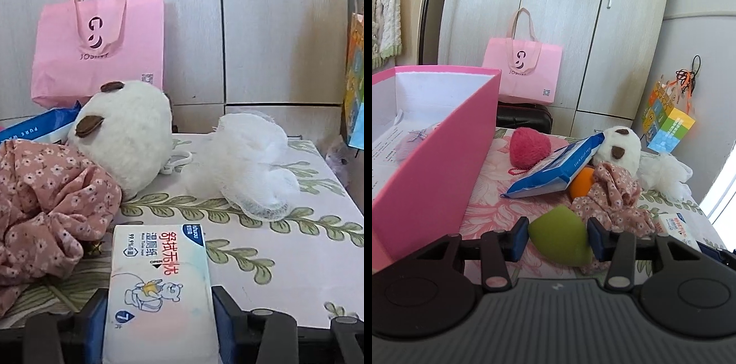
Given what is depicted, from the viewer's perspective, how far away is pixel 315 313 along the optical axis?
6.24 inches

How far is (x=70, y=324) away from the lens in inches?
3.71

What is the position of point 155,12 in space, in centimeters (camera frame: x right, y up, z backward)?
(-5.5, 38.7, -80.9)

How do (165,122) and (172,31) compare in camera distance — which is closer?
(165,122)

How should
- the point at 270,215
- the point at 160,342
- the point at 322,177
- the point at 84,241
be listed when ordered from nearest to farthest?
the point at 160,342, the point at 84,241, the point at 270,215, the point at 322,177

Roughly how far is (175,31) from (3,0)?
0.47 m

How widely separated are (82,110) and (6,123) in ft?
2.92

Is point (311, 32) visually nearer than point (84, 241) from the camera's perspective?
No

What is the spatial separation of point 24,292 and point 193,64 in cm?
87.3

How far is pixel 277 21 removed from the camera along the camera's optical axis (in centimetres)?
90.9

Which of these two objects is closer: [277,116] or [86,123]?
[86,123]

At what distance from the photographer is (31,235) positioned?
165 mm

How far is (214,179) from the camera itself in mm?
244

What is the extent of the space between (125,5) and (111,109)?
2.242 ft

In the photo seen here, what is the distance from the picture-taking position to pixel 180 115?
1.02m

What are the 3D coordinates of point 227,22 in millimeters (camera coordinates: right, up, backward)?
(119, 405, -914)

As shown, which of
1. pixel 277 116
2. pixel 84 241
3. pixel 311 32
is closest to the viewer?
pixel 84 241

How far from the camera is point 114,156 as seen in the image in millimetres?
236

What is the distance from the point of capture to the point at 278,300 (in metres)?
0.17

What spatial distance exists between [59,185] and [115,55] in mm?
700

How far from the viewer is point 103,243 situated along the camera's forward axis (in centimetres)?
20.8

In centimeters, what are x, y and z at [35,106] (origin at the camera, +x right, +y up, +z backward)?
(-40.3, 21.6, -99.9)

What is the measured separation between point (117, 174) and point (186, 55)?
780mm
